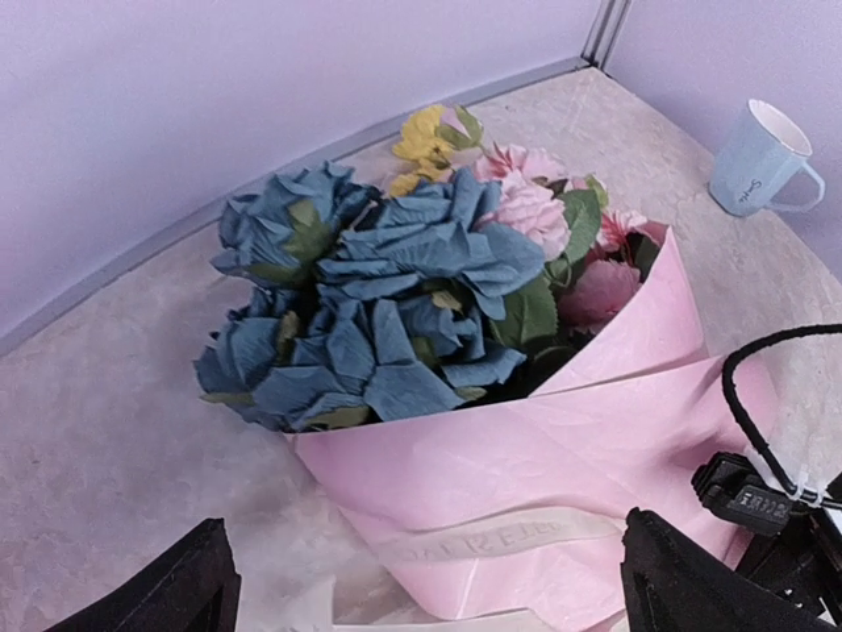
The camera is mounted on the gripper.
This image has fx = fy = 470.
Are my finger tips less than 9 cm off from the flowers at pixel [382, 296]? no
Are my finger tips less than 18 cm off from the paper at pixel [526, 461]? yes
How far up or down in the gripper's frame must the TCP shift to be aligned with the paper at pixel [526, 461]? 6.4 cm down
